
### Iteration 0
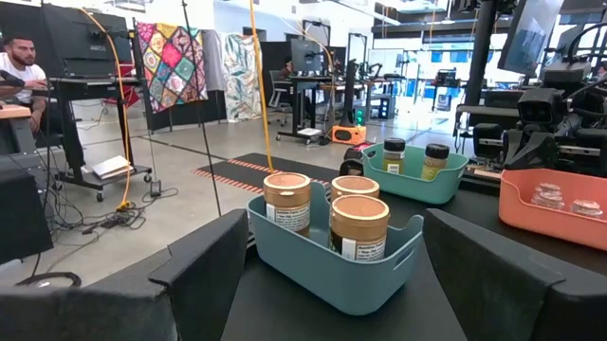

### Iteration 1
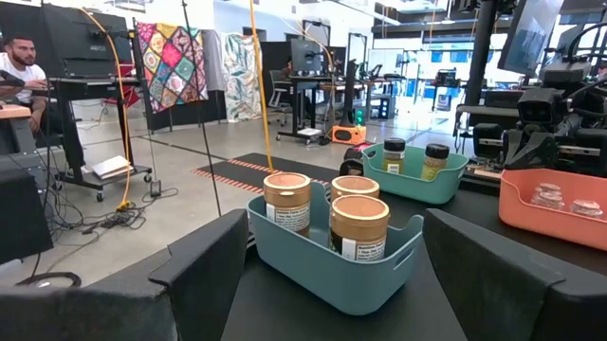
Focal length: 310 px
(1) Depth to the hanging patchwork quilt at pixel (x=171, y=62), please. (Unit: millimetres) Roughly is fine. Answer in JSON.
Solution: {"result_mm": 4849}
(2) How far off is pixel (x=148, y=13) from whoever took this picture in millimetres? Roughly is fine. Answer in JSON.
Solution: {"result_mm": 4603}
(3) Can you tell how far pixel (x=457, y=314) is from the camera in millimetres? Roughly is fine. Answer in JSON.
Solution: {"result_mm": 86}
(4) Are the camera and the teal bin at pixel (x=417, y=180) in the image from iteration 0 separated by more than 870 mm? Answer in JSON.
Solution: {"result": false}
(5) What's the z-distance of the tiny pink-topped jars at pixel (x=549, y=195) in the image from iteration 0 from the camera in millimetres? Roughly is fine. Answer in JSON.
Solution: {"result_mm": 492}
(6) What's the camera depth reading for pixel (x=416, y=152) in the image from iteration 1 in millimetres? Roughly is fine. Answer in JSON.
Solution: {"result_mm": 722}
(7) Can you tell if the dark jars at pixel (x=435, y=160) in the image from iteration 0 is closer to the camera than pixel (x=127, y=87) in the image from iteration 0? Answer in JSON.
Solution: {"result": true}
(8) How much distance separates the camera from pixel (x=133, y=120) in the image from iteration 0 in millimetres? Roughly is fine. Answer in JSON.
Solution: {"result_mm": 4763}
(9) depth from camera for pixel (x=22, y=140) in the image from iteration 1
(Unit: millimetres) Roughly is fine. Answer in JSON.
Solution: {"result_mm": 1812}
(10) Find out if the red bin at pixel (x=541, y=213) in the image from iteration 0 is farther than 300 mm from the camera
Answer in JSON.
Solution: {"result": true}
